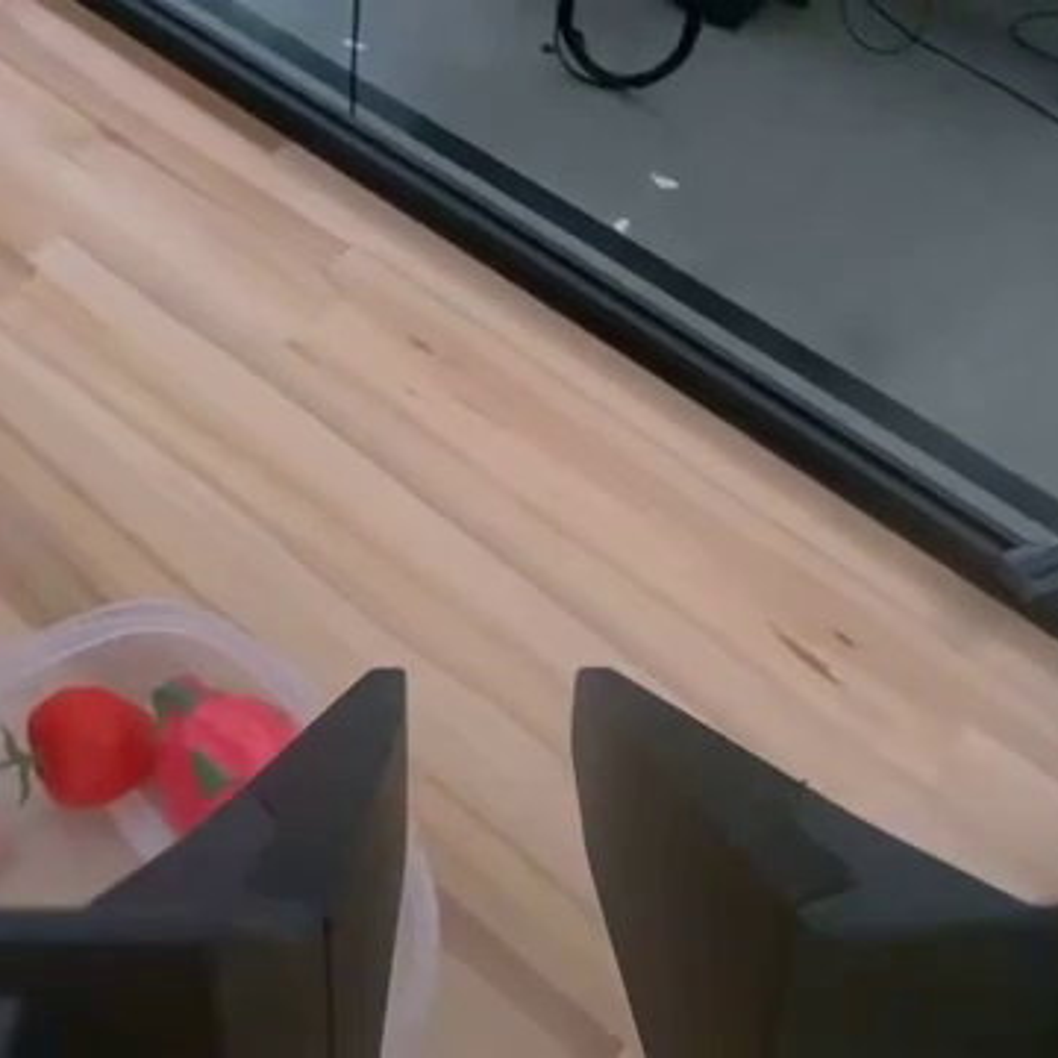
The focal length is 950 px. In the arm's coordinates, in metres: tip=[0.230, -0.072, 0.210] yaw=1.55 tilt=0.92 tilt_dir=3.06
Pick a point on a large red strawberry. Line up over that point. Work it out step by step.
Large red strawberry: pixel (227, 733)
Spot straight below the gripper: (389, 971)
Gap right in the picture ≈ -0.053 m
Gap up in the picture ≈ 0.059 m
Picture right, in the arm's axes = (cos(yaw), sin(yaw)) = (cos(1.55), sin(1.55)) = (0.021, 1.000)
Picture up, in the arm's axes = (-sin(yaw), cos(yaw)) = (-1.000, 0.021)
Move = gap right × picture right + gap up × picture up = -0.053 × (0.021, 1.000) + 0.059 × (-1.000, 0.021) = (-0.060, -0.052) m
Goal = tip + move = (0.230, -0.072) + (-0.060, -0.052) = (0.170, -0.124) m
Distance to move = √((-0.060)² + (-0.052)²) = 0.079 m
Lined up before the move (within 0.02 m)? 0.079 ≥ 0.02, so no
